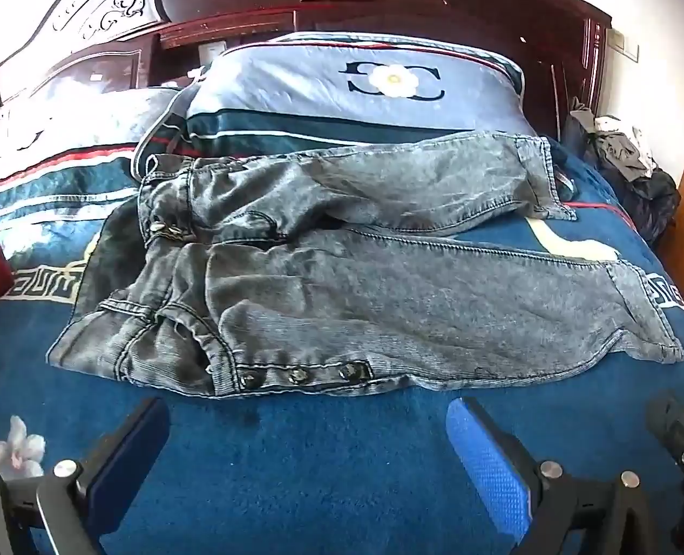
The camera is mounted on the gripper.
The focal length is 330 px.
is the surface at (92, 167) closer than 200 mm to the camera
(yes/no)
no
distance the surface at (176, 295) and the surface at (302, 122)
358 mm
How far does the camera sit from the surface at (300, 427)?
190 mm
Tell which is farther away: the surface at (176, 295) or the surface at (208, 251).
the surface at (208, 251)
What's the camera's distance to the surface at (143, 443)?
74 mm
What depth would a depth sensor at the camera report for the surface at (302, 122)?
476 mm
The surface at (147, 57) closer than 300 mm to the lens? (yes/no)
no
